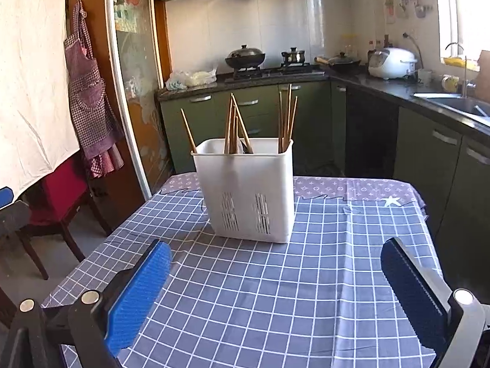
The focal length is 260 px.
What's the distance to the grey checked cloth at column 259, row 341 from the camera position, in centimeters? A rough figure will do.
about 25cm
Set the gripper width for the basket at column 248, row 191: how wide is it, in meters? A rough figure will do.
about 0.14m
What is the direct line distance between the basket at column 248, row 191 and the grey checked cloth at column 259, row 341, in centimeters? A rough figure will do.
about 20cm
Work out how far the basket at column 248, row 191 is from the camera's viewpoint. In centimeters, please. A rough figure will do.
about 37cm
